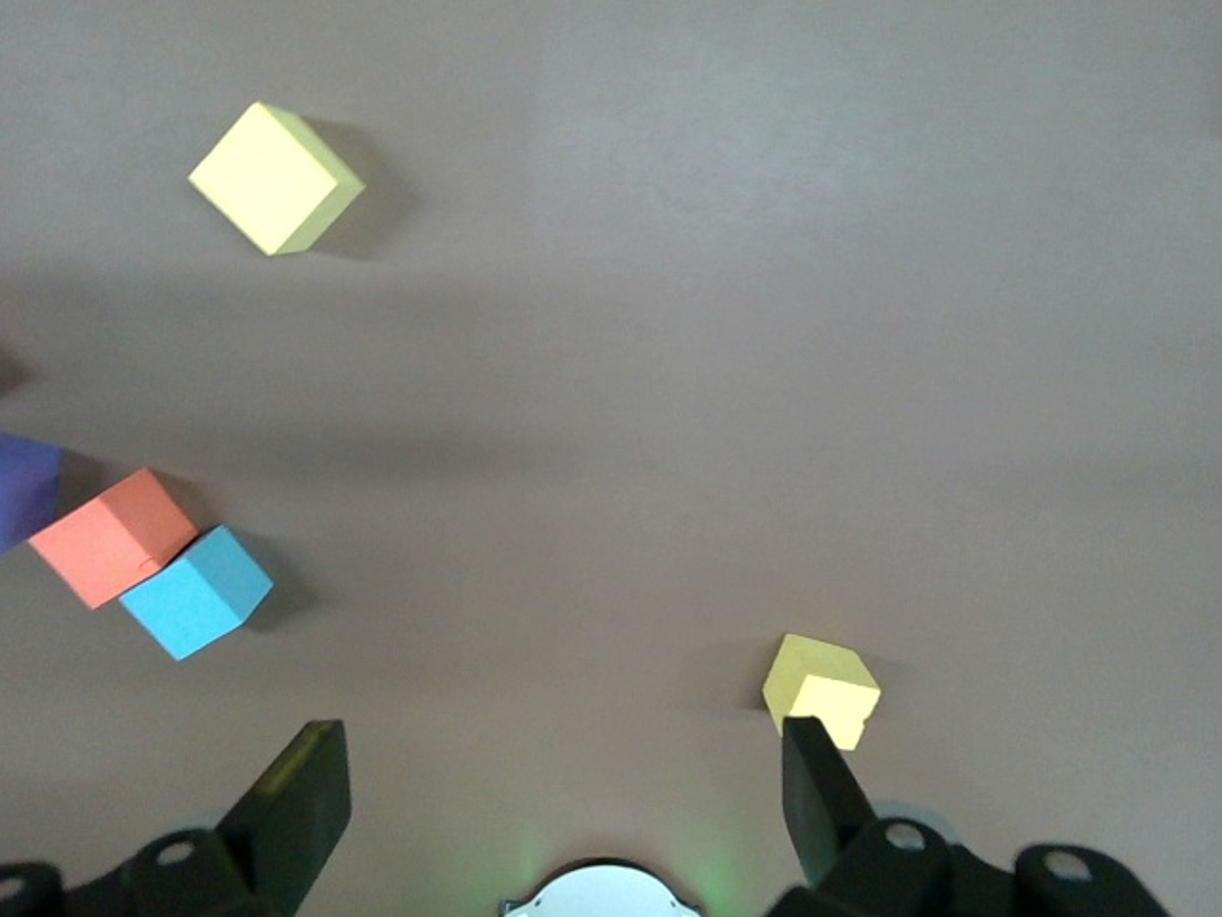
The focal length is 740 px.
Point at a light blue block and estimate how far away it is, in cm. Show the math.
Pixel: (210, 591)
Edges: (174, 562), (226, 632)
Apparent span = sqrt((226 - 174)^2 + (632 - 562)^2) = 87 px
True span ≈ 6.0 cm
Depth = focal length * true span / apparent span = 740 * 6.0 / 87 = 51.0 cm
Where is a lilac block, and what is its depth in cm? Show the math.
Pixel: (27, 463)
Edges: (30, 440), (30, 535)
Apparent span = 535 - 440 = 95 px
True span ≈ 6.8 cm
Depth = focal length * true span / apparent span = 740 * 6.8 / 95 = 53.0 cm
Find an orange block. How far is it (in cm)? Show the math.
Pixel: (111, 543)
Edges: (92, 501), (141, 581)
Apparent span = sqrt((141 - 92)^2 + (581 - 501)^2) = 94 px
True span ≈ 6.1 cm
Depth = focal length * true span / apparent span = 740 * 6.1 / 94 = 48.0 cm
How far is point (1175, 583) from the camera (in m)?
0.605
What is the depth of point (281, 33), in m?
0.452
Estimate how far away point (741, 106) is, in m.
0.476
